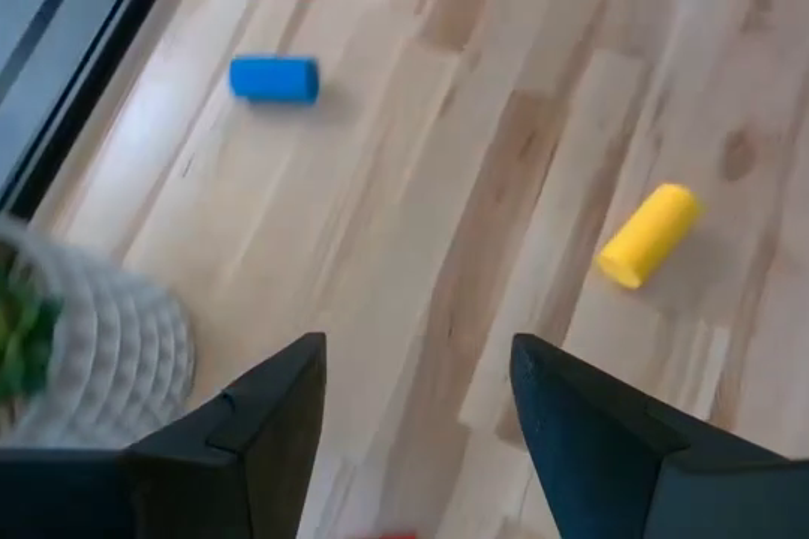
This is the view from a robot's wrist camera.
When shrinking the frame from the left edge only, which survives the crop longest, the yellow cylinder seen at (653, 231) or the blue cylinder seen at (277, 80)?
the yellow cylinder

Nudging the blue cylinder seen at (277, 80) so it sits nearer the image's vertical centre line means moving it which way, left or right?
right

